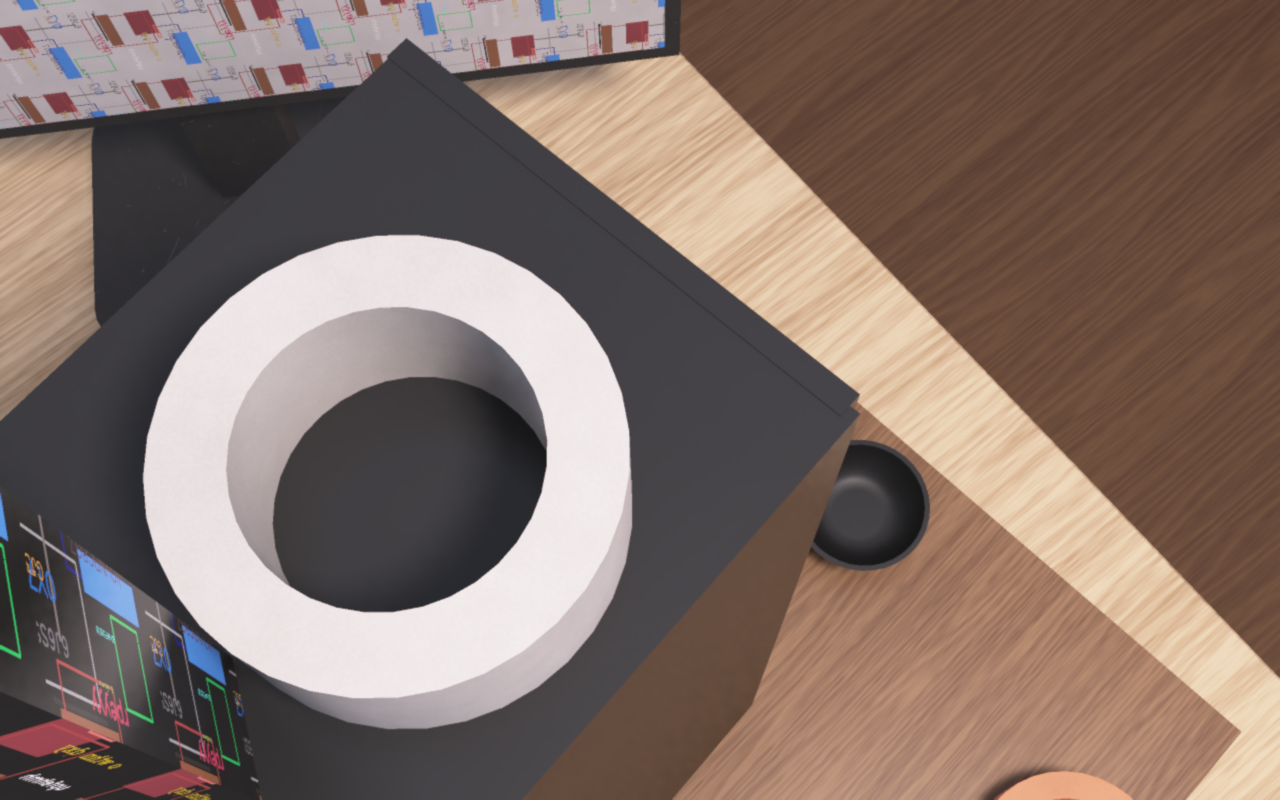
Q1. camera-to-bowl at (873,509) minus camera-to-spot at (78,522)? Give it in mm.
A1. 511

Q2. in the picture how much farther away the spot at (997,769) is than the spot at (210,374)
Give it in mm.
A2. 501

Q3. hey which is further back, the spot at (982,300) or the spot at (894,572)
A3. spot at (982,300)

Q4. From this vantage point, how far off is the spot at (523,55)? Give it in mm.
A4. 871

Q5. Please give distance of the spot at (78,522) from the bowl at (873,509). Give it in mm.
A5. 587

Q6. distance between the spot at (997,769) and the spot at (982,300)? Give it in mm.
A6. 1164

